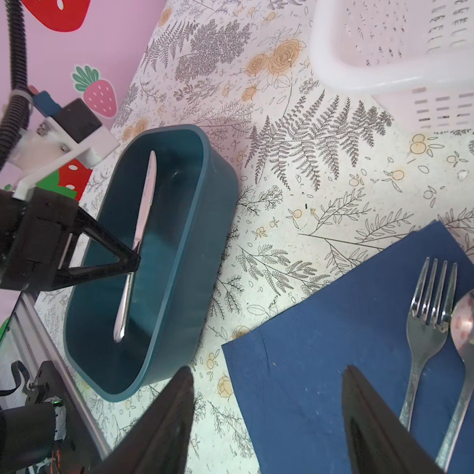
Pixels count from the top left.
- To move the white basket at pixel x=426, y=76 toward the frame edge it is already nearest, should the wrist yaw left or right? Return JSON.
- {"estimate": "left"}
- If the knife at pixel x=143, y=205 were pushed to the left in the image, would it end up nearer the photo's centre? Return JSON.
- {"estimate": "no"}
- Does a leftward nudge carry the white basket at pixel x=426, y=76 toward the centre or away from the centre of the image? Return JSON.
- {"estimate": "toward the centre"}
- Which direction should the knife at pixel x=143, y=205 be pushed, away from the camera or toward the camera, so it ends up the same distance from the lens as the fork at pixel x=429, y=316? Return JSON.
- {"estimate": "toward the camera"}
